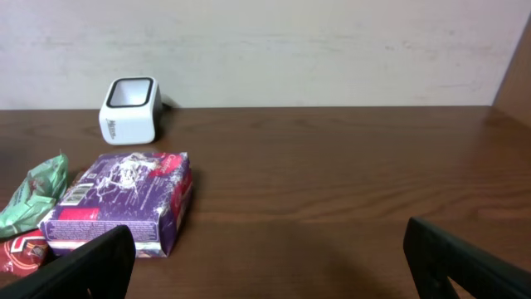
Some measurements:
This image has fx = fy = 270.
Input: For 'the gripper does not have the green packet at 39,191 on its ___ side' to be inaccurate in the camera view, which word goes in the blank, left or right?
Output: left
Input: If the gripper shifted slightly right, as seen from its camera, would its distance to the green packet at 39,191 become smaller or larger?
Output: larger
